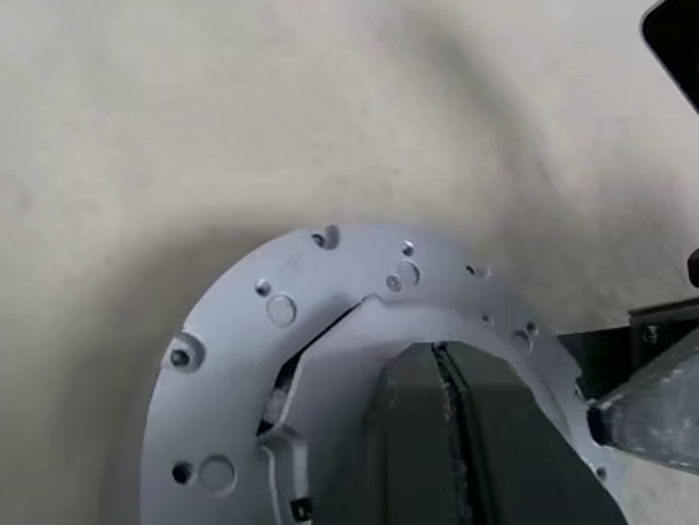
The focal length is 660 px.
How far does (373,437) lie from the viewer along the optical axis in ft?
0.231

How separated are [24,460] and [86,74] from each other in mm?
84

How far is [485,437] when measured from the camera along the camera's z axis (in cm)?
6.8

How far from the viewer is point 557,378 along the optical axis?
5.24 inches

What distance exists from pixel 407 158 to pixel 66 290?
0.364ft

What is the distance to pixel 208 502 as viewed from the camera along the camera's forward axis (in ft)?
0.298

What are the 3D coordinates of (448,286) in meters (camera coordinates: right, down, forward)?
(0.021, 0.005, 0.136)

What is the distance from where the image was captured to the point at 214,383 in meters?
0.100

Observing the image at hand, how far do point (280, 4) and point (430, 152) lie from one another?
6.2 cm

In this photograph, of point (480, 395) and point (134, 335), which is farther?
point (134, 335)

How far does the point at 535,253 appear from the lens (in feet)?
0.710

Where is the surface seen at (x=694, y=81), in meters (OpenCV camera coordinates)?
(0.078, -0.041, 0.149)

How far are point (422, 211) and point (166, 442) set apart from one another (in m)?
0.119

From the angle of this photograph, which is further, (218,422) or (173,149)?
(173,149)

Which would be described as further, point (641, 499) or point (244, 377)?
point (641, 499)

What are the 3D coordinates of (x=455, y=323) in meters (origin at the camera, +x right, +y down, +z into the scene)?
(0.020, 0.012, 0.126)

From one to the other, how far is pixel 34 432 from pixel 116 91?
78 mm

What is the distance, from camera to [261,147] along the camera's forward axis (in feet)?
0.553

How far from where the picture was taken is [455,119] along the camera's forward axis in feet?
0.735

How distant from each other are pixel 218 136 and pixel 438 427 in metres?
0.111

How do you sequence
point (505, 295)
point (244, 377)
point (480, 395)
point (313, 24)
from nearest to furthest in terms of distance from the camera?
point (480, 395) < point (244, 377) < point (505, 295) < point (313, 24)

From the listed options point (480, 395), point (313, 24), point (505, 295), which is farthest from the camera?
point (313, 24)

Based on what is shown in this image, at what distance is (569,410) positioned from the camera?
127mm
